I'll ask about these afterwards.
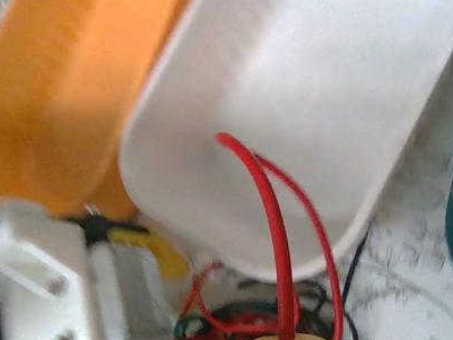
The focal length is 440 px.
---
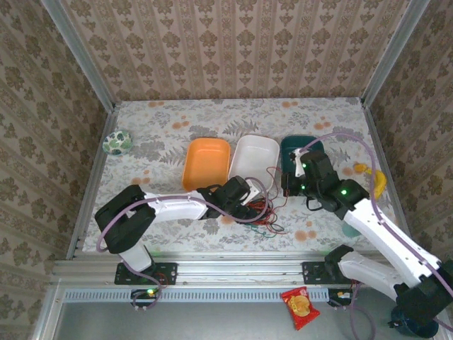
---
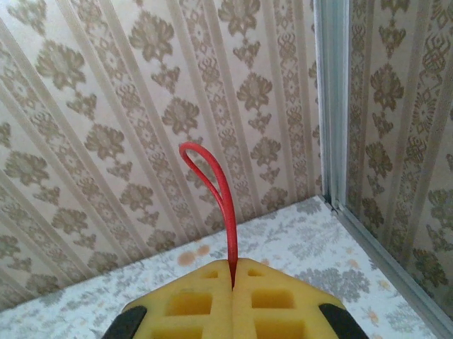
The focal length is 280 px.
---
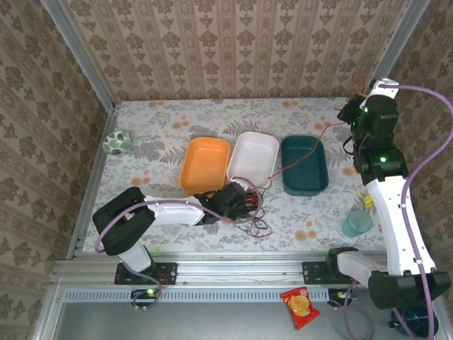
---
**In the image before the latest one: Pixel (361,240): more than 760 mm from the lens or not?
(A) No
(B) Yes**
(A) No

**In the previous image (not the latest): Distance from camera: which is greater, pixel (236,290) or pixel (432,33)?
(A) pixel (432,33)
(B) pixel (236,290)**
(A) pixel (432,33)

